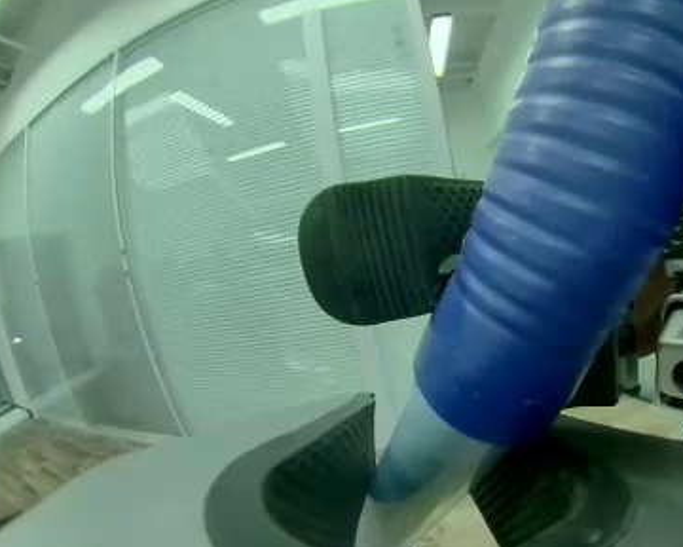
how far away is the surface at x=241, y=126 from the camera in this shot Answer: 4.1 feet
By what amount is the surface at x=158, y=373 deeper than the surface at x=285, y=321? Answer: 0.9 feet
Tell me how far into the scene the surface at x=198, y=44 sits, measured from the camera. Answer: 4.0 feet
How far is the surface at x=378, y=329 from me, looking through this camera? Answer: 4.1 feet
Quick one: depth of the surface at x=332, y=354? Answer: 4.3 feet
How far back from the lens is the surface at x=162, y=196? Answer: 4.6 feet
